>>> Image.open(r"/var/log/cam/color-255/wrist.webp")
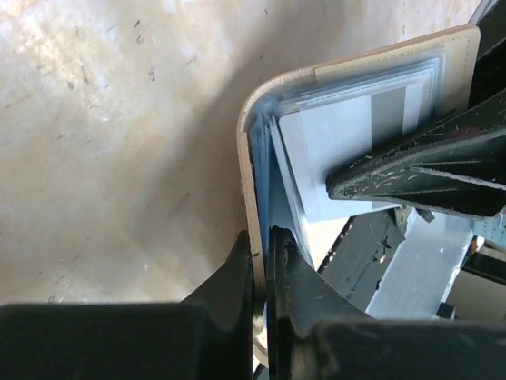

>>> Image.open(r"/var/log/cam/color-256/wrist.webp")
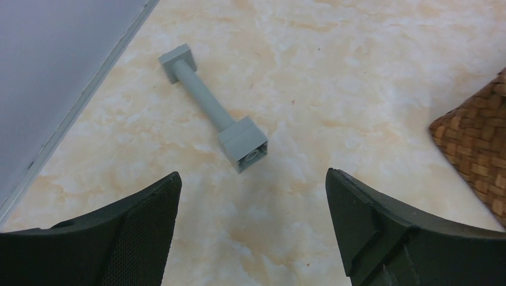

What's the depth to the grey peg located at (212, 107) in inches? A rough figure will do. ~9 in
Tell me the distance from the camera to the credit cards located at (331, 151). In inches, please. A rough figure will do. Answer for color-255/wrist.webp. ~6 in
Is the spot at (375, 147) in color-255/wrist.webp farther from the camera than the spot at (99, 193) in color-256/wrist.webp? no
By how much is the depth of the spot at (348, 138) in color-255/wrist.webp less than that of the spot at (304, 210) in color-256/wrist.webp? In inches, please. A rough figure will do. 2 in
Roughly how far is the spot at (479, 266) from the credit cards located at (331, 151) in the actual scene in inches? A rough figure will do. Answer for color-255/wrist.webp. ~181 in
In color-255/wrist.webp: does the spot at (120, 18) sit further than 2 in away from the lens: yes
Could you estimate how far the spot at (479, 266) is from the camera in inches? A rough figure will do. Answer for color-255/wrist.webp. ~159 in
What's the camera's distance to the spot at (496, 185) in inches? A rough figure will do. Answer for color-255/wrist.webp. ~6 in
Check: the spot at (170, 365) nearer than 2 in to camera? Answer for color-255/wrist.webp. yes
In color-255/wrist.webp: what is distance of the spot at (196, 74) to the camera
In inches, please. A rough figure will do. ~6 in
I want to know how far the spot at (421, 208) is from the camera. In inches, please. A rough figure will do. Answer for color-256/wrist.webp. ~8 in
